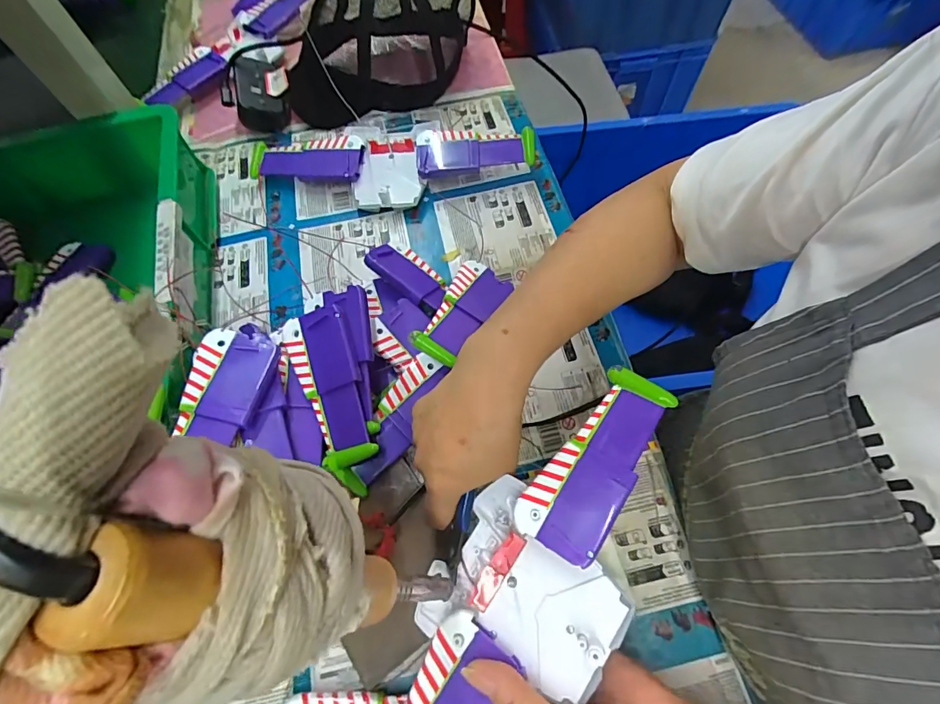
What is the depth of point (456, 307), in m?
0.370
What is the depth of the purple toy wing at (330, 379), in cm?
33.4
